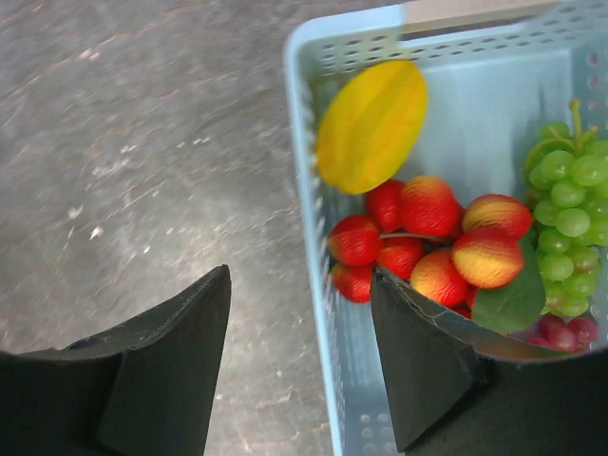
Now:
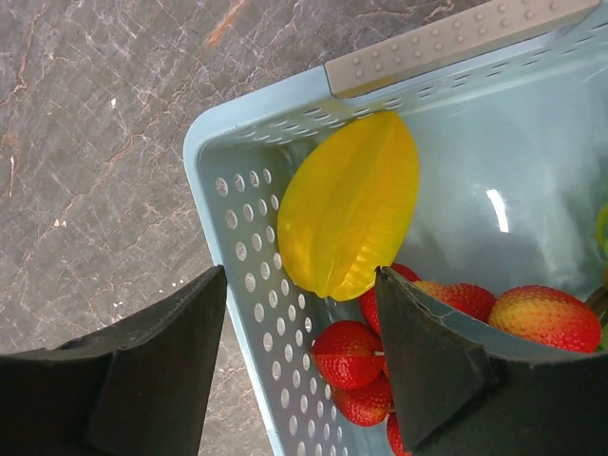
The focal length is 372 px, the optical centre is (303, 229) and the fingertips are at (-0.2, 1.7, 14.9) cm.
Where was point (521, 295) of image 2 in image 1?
[486, 200]
